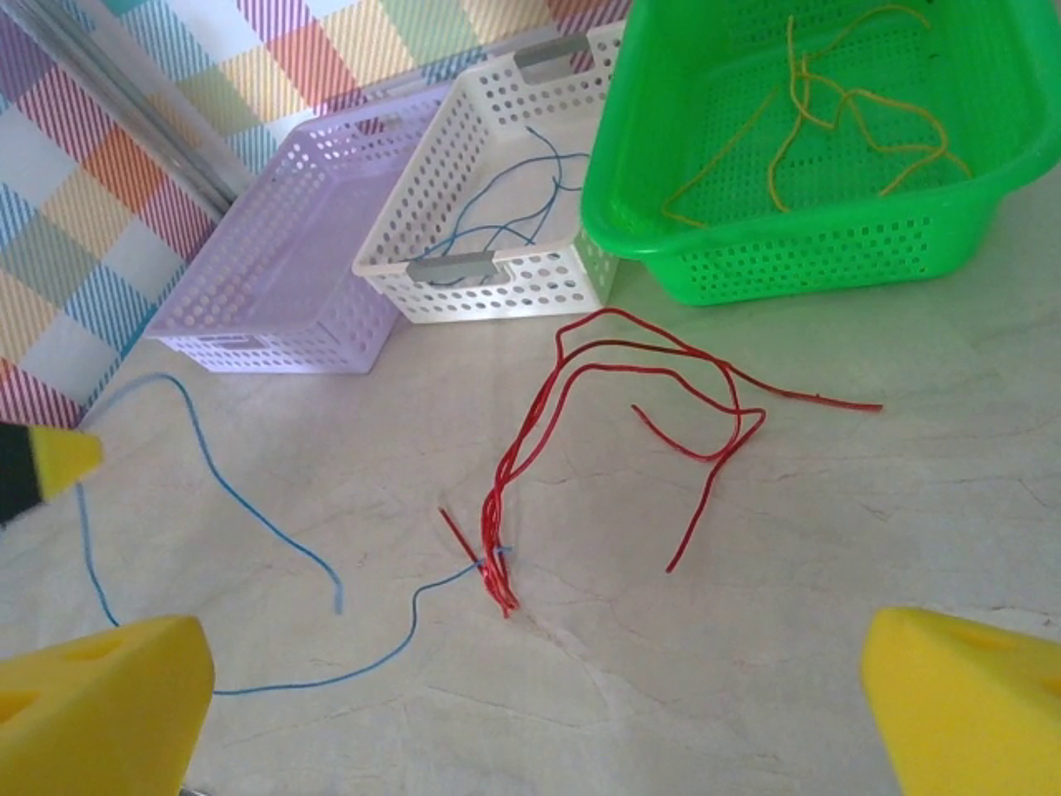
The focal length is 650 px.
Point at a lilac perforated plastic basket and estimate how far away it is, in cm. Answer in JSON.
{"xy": [271, 299], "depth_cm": 74.2}
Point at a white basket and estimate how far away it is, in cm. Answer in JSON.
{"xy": [561, 274], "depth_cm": 47.5}
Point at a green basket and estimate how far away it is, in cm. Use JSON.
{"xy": [702, 62], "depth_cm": 61.2}
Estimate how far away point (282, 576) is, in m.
0.49
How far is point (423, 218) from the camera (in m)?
0.61
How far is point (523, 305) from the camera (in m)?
0.52
